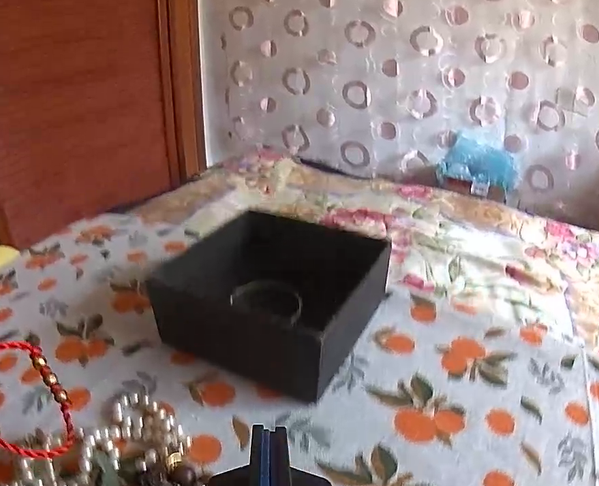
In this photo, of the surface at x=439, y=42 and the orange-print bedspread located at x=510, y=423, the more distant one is the surface at x=439, y=42.
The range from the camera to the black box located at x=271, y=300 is 32 centimeters.
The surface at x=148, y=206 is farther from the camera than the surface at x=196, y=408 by 88 centimeters.
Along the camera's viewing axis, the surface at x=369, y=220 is 121 centimeters out.
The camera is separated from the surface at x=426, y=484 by 19 centimeters.
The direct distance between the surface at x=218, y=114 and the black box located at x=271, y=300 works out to 223 centimeters.
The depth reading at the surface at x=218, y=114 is 236 centimeters.
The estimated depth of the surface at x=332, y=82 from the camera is 205 centimeters.
